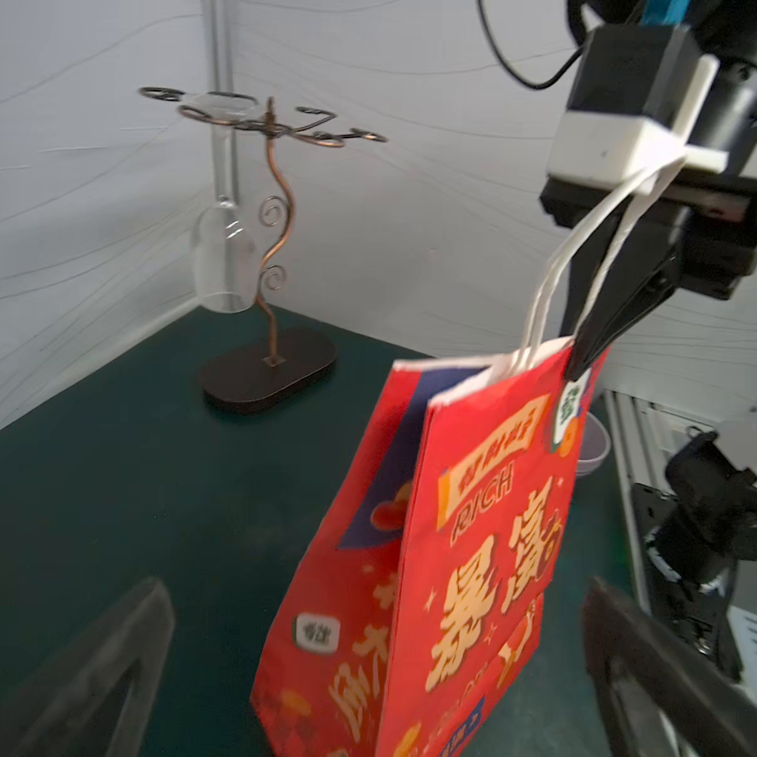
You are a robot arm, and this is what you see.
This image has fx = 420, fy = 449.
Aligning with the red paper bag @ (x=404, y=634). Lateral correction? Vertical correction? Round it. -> right by 0.01 m, down by 0.07 m
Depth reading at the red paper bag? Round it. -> about 0.16 m
